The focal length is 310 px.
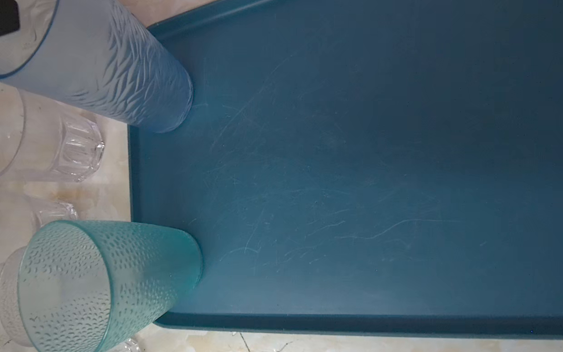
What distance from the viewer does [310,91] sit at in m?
0.268

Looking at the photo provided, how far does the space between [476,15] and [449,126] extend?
0.078 m

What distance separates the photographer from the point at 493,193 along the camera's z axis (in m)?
0.228

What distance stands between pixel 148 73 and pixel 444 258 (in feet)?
0.822

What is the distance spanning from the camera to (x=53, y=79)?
17.2 centimetres

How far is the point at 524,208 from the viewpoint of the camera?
8.76 inches

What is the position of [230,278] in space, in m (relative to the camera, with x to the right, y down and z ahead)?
(-0.046, 0.084, 0.259)

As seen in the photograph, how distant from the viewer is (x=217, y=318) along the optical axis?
0.843 feet

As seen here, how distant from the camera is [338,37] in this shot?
0.888 feet

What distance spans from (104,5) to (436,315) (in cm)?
29.2

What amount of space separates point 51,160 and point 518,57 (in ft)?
1.230

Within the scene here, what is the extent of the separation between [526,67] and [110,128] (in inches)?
14.23

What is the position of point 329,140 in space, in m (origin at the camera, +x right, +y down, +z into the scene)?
(0.037, -0.026, 0.258)

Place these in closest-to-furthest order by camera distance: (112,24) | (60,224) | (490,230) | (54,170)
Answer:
(60,224) < (112,24) < (490,230) < (54,170)

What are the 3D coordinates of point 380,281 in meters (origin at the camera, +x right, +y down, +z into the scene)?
(0.073, 0.075, 0.234)

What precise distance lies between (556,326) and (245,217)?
0.729 feet

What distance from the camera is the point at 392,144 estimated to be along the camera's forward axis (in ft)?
0.812

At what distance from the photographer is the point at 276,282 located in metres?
0.250

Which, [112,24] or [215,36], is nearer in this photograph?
[112,24]

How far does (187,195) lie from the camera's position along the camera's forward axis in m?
0.280

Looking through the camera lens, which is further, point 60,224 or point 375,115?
point 375,115

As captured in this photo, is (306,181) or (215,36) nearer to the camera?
(306,181)

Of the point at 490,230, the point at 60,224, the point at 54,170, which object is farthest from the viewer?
the point at 54,170
